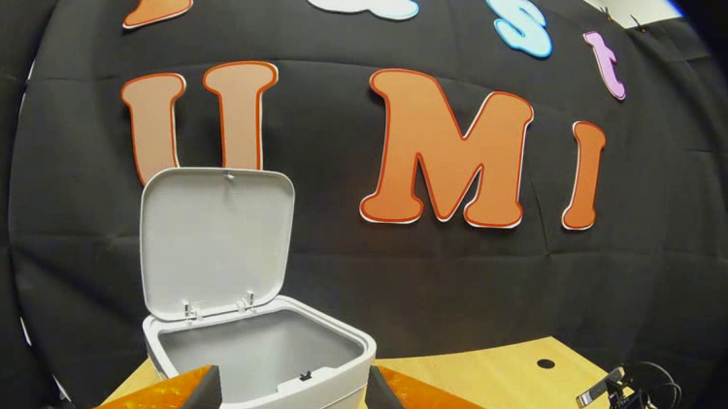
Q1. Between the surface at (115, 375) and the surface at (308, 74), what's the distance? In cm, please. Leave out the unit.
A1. 95.1

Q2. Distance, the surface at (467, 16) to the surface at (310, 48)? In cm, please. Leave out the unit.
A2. 39.4

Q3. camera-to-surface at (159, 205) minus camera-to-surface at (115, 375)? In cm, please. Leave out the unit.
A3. -22.4

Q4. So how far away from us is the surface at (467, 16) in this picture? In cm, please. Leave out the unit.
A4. 57.4

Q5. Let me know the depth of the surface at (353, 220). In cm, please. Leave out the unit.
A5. 57.2

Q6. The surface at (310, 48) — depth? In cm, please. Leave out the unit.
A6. 51.7

